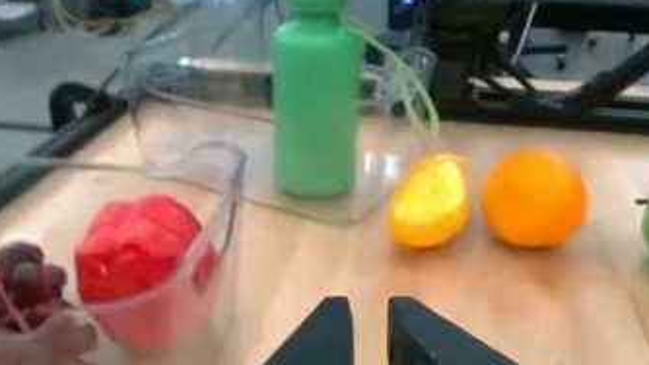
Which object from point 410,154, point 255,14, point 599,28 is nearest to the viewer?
point 255,14

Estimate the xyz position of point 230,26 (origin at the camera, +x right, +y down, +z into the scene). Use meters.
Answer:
(-0.079, -0.131, 0.532)

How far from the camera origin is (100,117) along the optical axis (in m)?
0.659

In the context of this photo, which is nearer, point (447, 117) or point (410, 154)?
point (410, 154)

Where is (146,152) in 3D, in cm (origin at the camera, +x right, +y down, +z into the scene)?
(-16.5, -2.8, 58.1)

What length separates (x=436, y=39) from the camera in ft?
2.302

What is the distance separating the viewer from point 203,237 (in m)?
0.294

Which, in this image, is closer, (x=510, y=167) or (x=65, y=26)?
(x=510, y=167)

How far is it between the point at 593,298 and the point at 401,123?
330 millimetres

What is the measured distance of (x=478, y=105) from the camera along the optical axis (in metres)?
0.705

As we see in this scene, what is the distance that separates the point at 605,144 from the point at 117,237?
52.0 cm

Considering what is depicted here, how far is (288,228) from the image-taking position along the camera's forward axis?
502 millimetres

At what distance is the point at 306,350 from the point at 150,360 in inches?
8.60

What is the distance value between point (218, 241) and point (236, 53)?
25.9 centimetres

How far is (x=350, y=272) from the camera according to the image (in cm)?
44.7

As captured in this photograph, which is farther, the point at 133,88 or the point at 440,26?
the point at 440,26

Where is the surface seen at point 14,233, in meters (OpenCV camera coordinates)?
(-0.244, 0.041, 0.486)

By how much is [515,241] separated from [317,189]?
0.534 feet

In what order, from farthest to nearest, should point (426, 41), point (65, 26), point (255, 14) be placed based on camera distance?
point (65, 26)
point (426, 41)
point (255, 14)

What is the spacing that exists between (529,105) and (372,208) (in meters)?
0.270

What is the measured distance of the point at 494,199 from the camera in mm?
470

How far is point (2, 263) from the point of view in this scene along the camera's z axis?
0.335 metres

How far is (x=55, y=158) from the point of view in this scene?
0.587 m
